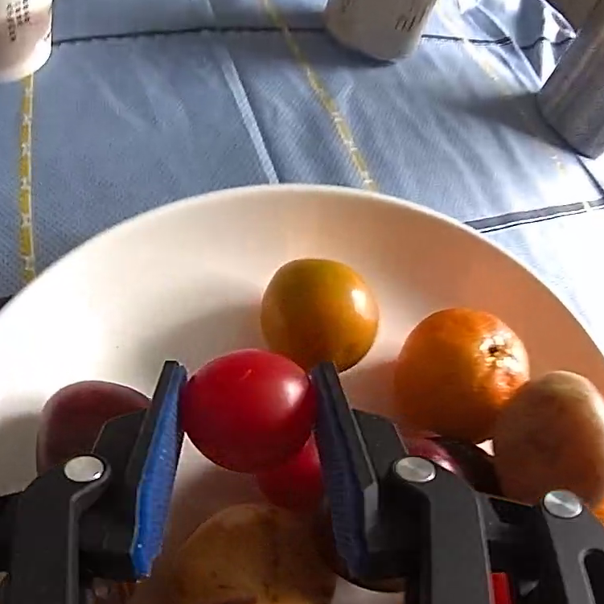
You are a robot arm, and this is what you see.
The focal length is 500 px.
depth from camera, the red tomato at 247,408 vs the white plate at 166,285: closer
To be horizontally centred in the photo, the white plate at 166,285 would need to move right.
the on-screen vertical direction for getting the red tomato at 247,408 to the white plate at 166,285 is up
